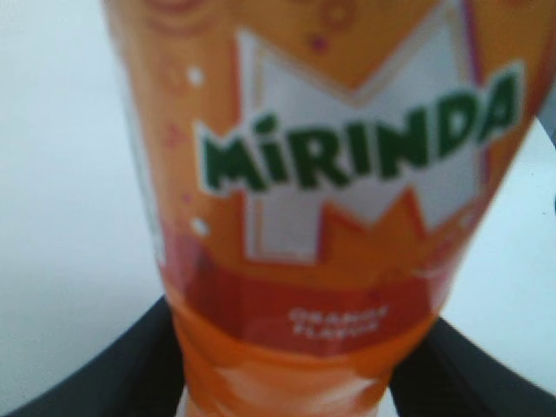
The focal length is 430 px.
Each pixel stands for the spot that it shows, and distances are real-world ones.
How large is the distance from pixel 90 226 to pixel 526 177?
0.26m

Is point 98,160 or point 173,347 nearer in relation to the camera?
point 173,347

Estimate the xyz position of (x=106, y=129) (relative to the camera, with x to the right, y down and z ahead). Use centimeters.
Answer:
(-11.1, -4.2, 27.8)

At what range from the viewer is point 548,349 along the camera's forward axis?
0.621ft

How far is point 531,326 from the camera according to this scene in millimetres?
197

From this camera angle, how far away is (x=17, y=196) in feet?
0.75

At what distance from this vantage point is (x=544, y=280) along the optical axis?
0.22 m

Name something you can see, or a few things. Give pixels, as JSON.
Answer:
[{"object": "label", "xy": [331, 173]}]

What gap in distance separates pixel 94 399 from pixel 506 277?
0.20 metres

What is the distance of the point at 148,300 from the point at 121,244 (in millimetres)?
36

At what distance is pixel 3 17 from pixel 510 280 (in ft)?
1.49

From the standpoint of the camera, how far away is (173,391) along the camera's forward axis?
0.10m

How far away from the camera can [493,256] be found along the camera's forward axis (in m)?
0.22

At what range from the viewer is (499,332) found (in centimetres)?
19.3

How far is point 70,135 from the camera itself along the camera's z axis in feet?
0.89

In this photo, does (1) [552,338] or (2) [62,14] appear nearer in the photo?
(1) [552,338]

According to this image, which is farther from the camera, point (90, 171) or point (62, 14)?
point (62, 14)

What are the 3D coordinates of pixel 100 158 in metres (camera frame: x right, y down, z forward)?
(-0.106, -0.021, 0.257)
